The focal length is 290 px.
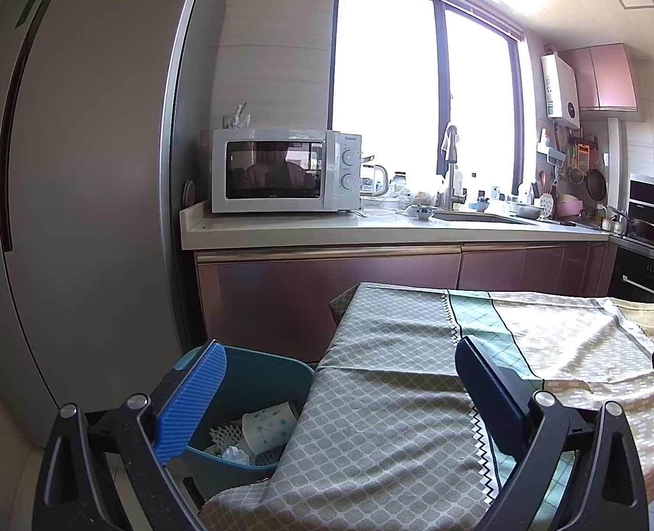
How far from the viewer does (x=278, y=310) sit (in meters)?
0.699

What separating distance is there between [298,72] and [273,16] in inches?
12.76

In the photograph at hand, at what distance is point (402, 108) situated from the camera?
131.8 centimetres

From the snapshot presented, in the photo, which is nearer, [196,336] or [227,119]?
[196,336]

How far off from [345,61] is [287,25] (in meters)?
0.357

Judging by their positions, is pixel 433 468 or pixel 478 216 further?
pixel 478 216

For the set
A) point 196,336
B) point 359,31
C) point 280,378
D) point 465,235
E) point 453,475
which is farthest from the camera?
point 359,31

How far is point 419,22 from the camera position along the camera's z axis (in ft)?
3.845

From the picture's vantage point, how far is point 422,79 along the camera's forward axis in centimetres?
129.1

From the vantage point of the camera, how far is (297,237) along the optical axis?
65.9 centimetres

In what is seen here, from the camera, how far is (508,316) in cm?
41.4

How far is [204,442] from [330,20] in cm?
155.4

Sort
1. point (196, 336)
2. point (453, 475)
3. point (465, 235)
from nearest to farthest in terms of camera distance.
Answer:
point (453, 475), point (196, 336), point (465, 235)

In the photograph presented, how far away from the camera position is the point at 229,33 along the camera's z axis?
882 mm

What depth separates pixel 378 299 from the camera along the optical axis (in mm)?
480

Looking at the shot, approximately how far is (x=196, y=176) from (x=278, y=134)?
0.288 m

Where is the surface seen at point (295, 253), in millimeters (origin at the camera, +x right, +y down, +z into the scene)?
(-73, -28, 672)

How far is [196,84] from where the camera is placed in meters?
0.658

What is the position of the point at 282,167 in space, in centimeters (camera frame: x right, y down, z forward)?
(-13.0, -28.2, 79.7)

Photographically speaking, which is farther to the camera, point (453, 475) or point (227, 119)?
point (227, 119)

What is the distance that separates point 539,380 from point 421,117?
1477 mm

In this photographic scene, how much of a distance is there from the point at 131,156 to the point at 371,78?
1.241 m

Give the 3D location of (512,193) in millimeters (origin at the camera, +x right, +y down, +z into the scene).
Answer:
(1321, -509, 1714)
